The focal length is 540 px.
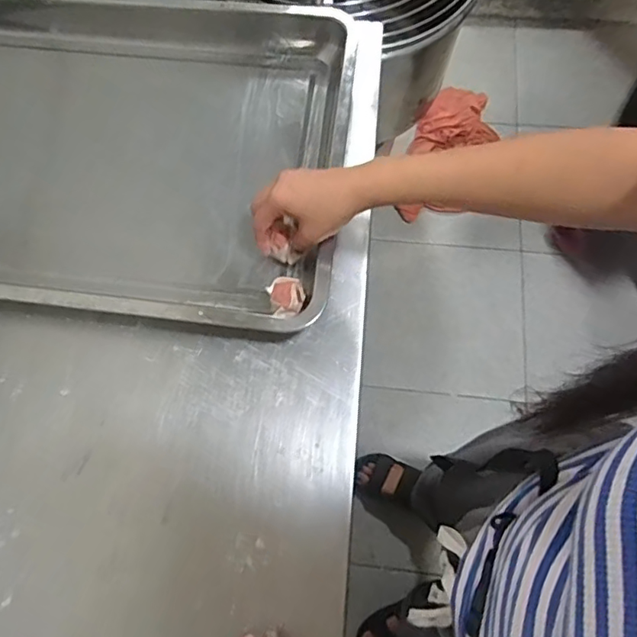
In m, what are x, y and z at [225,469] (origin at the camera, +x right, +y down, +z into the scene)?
(-0.089, 0.143, 0.516)

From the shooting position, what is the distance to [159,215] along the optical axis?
0.619m

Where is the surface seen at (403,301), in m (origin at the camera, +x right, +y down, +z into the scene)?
(0.213, -0.044, 1.394)

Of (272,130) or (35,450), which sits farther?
(272,130)

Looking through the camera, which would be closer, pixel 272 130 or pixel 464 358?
pixel 272 130

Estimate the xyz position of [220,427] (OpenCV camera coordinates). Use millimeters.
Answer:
(-95, 105, 523)

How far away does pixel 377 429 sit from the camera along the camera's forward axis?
4.342ft

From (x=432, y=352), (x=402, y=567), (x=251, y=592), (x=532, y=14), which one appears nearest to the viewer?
(x=251, y=592)

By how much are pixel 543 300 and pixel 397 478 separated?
1.913 feet

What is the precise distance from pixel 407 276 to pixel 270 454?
954mm

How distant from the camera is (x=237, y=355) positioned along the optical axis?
54.3cm

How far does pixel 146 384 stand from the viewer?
1.753 feet

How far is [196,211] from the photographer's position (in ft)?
2.041

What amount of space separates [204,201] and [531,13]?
1.569m

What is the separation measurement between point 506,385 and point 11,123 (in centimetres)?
118.4

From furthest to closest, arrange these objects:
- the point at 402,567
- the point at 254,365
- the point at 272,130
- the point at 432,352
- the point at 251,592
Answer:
the point at 432,352
the point at 402,567
the point at 272,130
the point at 254,365
the point at 251,592

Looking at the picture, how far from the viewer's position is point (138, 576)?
0.491m

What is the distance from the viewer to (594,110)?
5.770 feet

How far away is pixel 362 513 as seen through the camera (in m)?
1.263

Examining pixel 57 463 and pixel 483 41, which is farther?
pixel 483 41

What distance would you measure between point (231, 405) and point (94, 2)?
0.524 meters

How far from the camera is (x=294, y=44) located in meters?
0.656

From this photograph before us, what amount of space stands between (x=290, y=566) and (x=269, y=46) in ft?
1.924
